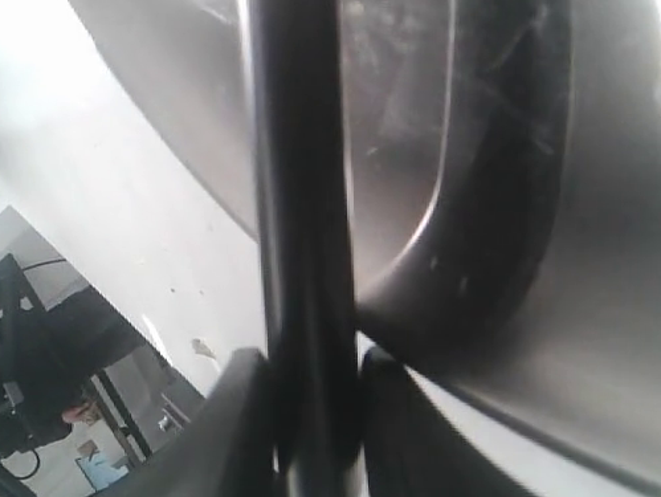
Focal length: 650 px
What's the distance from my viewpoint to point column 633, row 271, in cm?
It's about 10.0 cm away.
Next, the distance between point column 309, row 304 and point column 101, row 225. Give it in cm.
About 28.5 cm apart.
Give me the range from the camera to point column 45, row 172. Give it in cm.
Point column 45, row 172 sits about 41.3 cm away.
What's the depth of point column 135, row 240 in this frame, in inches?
Roughly 12.4 in from the viewpoint.
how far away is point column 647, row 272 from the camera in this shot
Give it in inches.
About 3.9 in.
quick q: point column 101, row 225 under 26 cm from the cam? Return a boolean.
false
